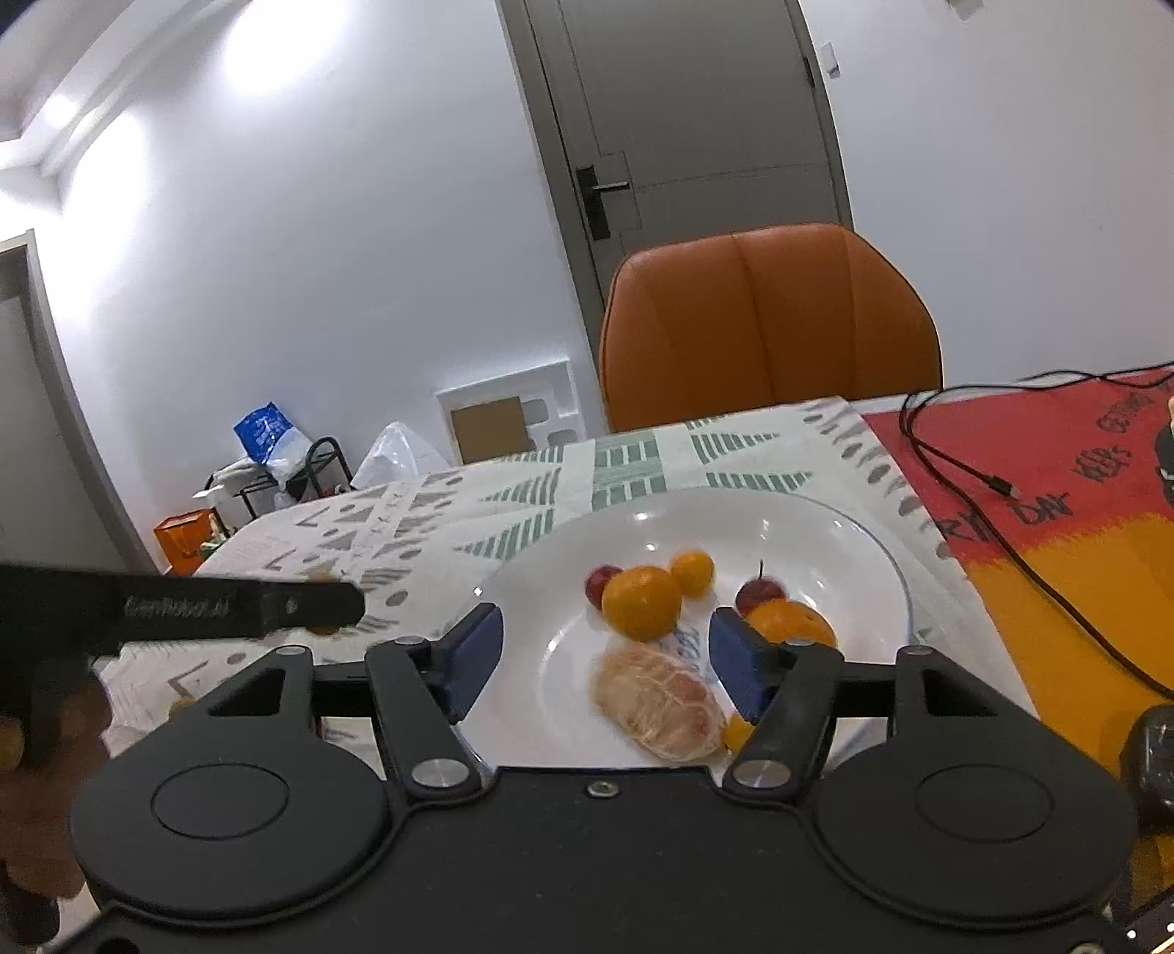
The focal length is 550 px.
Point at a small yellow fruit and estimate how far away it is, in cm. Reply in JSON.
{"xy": [690, 568], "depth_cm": 27.0}
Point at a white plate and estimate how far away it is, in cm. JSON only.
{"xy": [536, 713], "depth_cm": 23.1}
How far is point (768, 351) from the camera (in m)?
0.732
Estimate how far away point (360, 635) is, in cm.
31.9
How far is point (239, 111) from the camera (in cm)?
130.2
